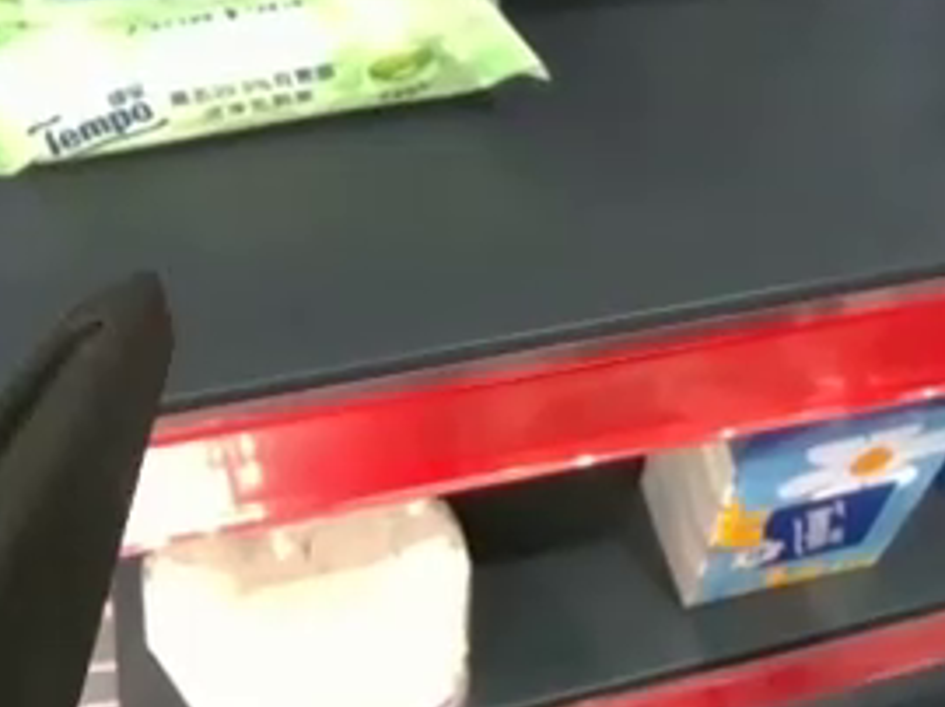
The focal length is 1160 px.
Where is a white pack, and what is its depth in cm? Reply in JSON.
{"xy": [309, 631], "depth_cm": 58.0}
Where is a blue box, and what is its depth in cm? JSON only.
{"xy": [817, 495], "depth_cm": 64.1}
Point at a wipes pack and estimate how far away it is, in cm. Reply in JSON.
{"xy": [222, 1], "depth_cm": 36.0}
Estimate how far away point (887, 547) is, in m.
0.782
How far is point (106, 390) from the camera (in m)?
0.110
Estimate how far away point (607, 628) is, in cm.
74.9
